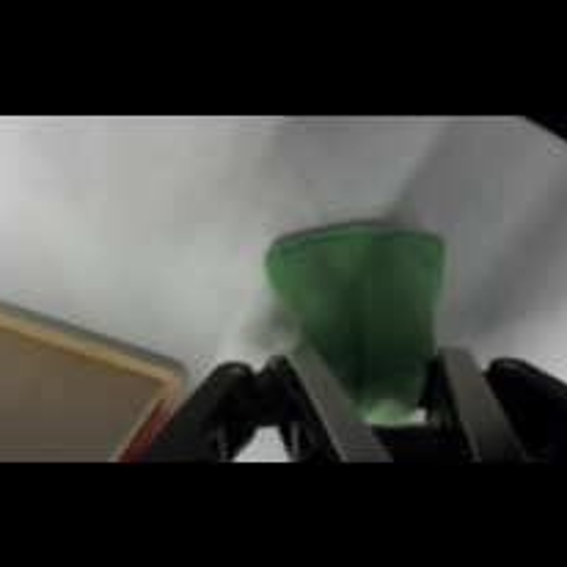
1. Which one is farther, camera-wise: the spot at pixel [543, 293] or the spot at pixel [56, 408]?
the spot at pixel [543, 293]
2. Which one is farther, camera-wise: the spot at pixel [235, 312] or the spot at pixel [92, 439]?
the spot at pixel [235, 312]
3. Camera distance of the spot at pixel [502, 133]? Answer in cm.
approx. 14.4 cm
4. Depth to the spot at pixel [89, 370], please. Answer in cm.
approx. 16.3 cm
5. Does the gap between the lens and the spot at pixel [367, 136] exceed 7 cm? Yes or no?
yes
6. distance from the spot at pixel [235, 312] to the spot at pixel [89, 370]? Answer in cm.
approx. 7.7 cm
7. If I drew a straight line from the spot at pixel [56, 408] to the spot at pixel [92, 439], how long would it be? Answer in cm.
approx. 2.2 cm
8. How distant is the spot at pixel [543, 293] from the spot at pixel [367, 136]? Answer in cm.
approx. 11.2 cm
